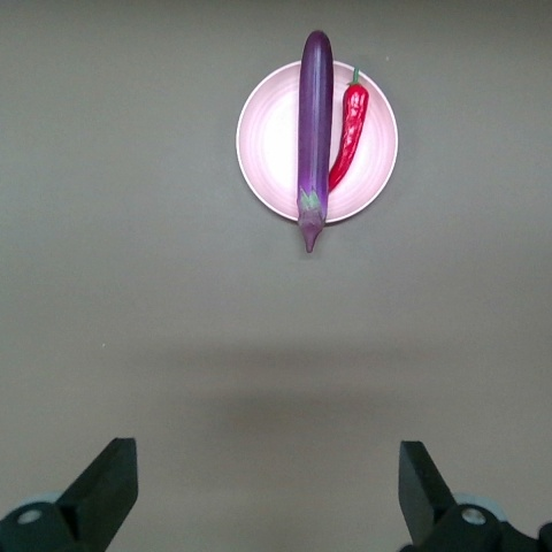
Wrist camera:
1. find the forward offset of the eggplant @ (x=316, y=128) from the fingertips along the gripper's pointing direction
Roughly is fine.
About 36 cm along the axis.
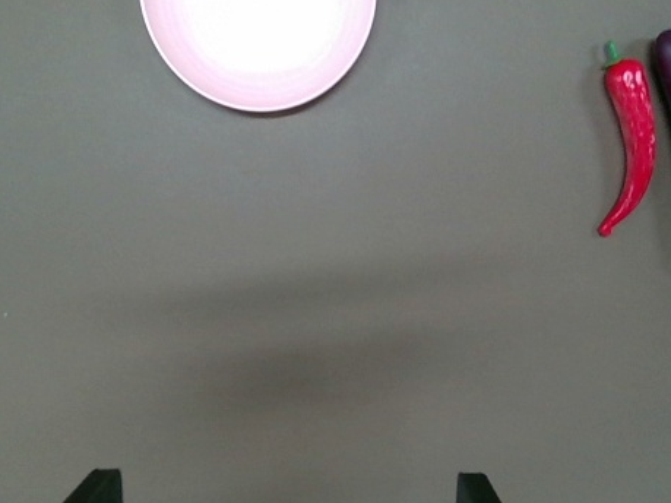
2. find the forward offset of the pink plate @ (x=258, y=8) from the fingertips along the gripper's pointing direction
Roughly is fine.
About 35 cm along the axis.
